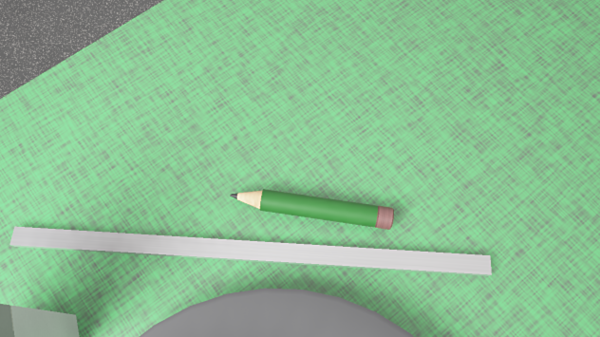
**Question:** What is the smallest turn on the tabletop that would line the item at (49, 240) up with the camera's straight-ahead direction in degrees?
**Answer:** 87°

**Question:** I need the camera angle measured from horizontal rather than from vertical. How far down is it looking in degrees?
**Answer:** 69°

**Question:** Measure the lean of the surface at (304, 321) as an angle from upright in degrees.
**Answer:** 66°

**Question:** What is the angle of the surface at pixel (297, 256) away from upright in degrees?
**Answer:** 90°

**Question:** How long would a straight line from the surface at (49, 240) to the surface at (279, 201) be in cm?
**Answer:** 15 cm

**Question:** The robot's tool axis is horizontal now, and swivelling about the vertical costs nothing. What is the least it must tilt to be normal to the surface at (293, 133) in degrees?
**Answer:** 90°

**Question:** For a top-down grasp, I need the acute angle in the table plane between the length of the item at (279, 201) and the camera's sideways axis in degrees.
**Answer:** 9°

